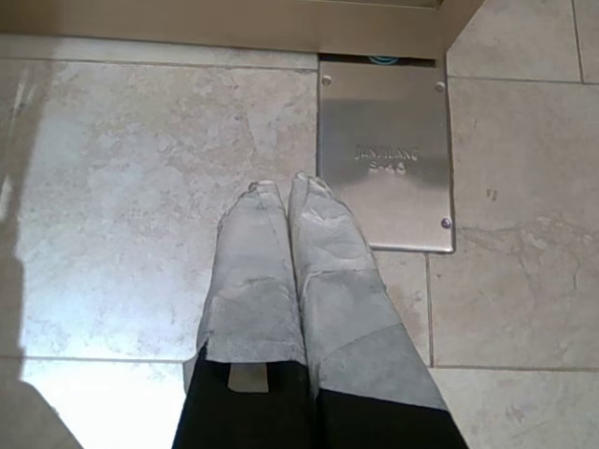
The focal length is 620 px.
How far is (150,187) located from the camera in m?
0.67

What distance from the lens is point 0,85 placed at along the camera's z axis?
2.204 feet

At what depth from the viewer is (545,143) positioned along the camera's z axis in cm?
73.7

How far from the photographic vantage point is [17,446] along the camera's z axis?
1.959ft

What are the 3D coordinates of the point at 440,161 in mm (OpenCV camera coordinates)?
(156, -71, 713)

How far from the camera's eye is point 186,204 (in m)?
0.67

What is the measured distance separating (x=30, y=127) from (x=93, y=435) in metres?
0.34

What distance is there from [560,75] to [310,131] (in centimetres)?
31.1

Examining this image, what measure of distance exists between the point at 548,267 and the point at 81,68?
574 mm

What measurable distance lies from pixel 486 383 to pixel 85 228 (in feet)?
1.53

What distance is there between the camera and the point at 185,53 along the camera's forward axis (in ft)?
2.31

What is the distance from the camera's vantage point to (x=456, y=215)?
2.312ft

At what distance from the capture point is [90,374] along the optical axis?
2.028 feet

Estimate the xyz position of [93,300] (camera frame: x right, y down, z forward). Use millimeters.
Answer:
(-222, 80, 635)

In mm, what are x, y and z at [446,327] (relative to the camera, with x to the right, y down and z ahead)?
(156, 111, 686)

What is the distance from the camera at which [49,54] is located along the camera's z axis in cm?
68.6

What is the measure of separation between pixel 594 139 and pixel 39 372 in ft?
2.20

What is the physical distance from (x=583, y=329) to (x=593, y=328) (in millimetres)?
11
